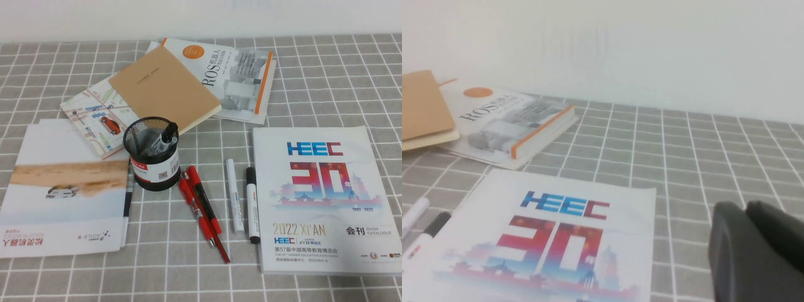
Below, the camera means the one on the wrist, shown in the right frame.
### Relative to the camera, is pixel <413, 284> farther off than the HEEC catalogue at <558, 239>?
Nope.

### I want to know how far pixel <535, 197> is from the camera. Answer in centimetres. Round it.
The camera is separated from pixel <535, 197> by 45cm.

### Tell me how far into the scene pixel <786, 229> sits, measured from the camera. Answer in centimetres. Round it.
Along the camera's viewing axis, pixel <786, 229> is 9cm out.

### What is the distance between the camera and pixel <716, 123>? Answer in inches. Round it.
Measured from the camera, pixel <716, 123> is 28in away.

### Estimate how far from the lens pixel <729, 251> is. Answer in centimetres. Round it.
Seen from the camera, pixel <729, 251> lies at a depth of 9cm.

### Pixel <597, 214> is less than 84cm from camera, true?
Yep.

